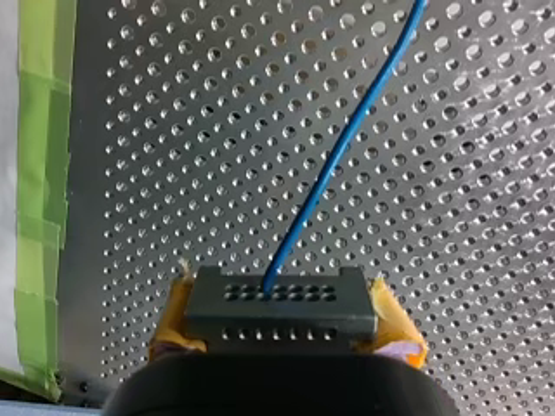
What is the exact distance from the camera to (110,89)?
1.232 ft

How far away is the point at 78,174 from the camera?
16.40 inches

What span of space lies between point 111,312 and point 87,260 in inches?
2.40

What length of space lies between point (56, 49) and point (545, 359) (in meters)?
0.454

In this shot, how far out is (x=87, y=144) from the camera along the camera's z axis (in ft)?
1.317

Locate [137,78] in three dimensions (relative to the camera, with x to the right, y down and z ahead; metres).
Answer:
(-0.098, -0.091, 0.370)

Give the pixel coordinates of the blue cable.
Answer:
[333,160]

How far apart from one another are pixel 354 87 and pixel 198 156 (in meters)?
0.126

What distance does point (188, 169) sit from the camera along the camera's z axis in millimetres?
403

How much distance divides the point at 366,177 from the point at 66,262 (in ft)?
0.908

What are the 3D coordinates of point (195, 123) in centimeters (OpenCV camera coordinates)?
(-6.0, -6.1, 38.2)

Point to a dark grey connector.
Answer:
(280, 318)

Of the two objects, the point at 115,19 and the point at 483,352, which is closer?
the point at 115,19

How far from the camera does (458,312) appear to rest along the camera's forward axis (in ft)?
1.410

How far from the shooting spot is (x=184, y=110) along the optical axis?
0.375 metres

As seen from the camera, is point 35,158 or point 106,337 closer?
point 35,158

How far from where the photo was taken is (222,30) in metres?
0.344

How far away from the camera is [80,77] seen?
37.4 cm

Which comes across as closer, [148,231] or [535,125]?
[535,125]
